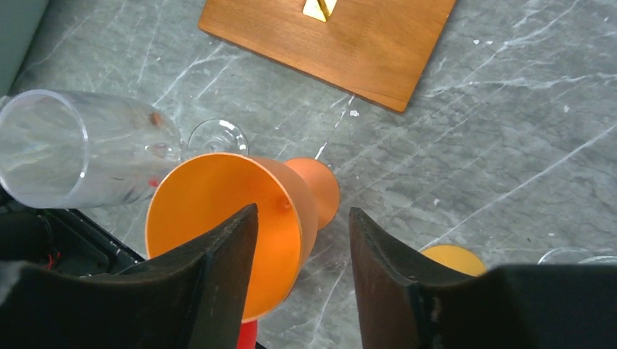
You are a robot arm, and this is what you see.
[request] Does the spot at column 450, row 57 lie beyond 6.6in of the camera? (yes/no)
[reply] yes
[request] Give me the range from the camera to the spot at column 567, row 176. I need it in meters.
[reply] The distance between the lens and the spot at column 567, row 176 is 0.266m.
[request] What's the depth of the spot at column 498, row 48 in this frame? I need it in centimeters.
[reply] The distance between the lens and the spot at column 498, row 48 is 27.0cm.
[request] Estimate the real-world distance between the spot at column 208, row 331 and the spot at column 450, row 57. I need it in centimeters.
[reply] Between the spot at column 208, row 331 and the spot at column 450, row 57, the distance is 28.5cm.
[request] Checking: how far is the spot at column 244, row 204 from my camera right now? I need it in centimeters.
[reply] Seen from the camera, the spot at column 244, row 204 lies at a depth of 20.2cm.
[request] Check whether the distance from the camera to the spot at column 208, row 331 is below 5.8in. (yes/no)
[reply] yes
